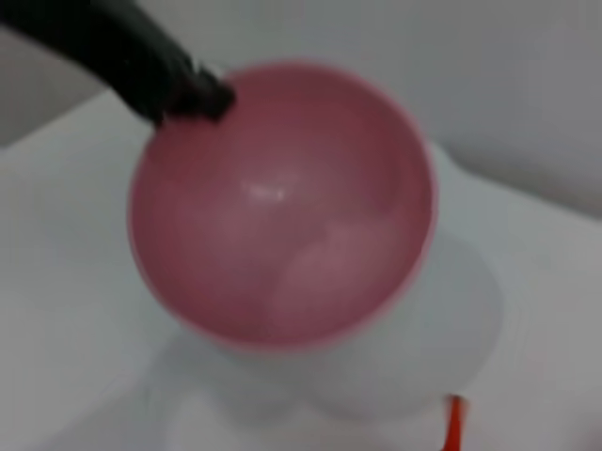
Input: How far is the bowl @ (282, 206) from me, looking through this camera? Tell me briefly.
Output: The depth of the bowl @ (282, 206) is 0.365 metres.
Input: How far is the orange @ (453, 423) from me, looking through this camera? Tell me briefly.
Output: The depth of the orange @ (453, 423) is 0.311 metres.
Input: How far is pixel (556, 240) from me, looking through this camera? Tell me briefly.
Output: The depth of pixel (556, 240) is 0.401 metres.
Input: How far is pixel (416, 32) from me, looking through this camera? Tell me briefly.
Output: The depth of pixel (416, 32) is 0.437 metres.
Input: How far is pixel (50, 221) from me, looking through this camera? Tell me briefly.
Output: The depth of pixel (50, 221) is 0.502 metres.
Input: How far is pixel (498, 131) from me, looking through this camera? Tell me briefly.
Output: The depth of pixel (498, 131) is 0.440 metres.
